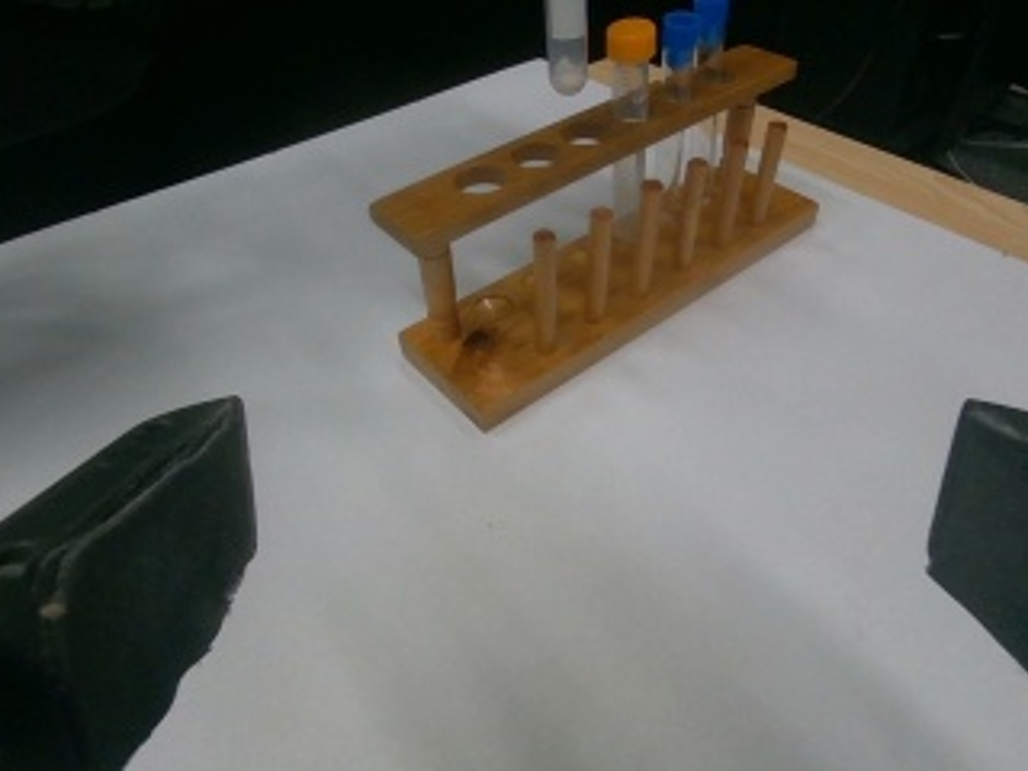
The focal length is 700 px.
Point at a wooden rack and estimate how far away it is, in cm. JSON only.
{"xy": [499, 345], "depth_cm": 32.1}
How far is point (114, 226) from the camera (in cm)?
44.6
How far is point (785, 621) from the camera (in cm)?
23.5
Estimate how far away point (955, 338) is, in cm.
32.8
